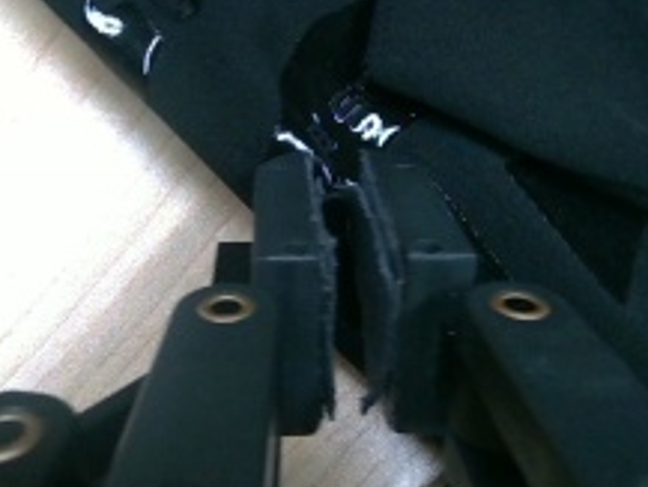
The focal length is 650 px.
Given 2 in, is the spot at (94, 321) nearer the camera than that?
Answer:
No
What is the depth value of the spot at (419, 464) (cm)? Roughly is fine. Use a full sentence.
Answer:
The camera is separated from the spot at (419, 464) by 11 cm.
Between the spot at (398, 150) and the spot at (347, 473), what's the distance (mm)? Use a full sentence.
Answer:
The estimated distance from the spot at (347, 473) to the spot at (398, 150) is 56 mm.
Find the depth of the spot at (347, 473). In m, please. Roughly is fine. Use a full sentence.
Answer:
Along the camera's viewing axis, the spot at (347, 473) is 0.11 m out.
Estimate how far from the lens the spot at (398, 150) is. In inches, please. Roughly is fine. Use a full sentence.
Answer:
The z-distance from the camera to the spot at (398, 150) is 5 in.
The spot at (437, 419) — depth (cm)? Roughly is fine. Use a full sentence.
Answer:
The estimated depth of the spot at (437, 419) from the camera is 9 cm.
